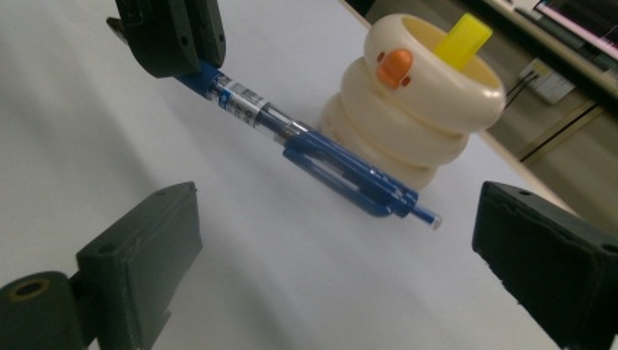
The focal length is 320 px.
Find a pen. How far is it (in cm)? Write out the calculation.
Location: (353, 178)
Opposite edges: (299, 165), (319, 133)
Size in the image = √((319 - 299)² + (165 - 133)²) = 38 px
True size ≈ 1.4 cm
Distance from the camera = focal length · true size / size in the image = 320 · 1.4 / 38 = 11.8 cm
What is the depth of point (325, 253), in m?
0.181
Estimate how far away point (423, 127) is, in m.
0.196
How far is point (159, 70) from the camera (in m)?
0.114
